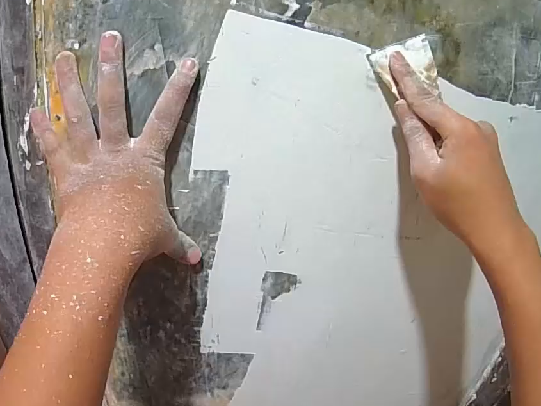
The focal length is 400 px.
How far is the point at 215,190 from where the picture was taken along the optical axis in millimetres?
322

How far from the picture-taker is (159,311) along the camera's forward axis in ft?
1.193

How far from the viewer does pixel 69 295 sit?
184mm

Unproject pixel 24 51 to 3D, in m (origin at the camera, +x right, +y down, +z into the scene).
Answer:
(-0.180, -0.124, 0.242)

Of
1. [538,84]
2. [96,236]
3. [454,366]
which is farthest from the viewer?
[454,366]

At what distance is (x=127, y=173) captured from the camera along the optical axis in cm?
24.8

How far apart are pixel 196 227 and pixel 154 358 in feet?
0.552

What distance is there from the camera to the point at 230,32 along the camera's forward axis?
0.270 metres

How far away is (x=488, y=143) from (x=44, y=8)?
1.104 feet

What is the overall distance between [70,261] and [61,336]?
4.2 cm

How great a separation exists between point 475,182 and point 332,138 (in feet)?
0.398

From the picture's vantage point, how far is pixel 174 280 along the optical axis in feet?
1.151

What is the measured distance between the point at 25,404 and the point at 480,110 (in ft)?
1.363

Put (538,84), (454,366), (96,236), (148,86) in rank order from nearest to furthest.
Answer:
1. (96,236)
2. (148,86)
3. (538,84)
4. (454,366)

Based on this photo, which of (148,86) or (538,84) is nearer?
(148,86)

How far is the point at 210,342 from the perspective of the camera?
0.392 metres

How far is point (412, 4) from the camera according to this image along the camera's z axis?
0.279 metres

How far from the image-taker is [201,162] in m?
0.309

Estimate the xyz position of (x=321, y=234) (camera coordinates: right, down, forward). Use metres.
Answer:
(0.046, 0.028, 0.358)

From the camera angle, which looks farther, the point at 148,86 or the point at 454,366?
the point at 454,366

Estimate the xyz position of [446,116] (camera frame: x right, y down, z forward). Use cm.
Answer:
(12.9, -6.7, 26.5)

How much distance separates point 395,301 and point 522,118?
24.5 centimetres
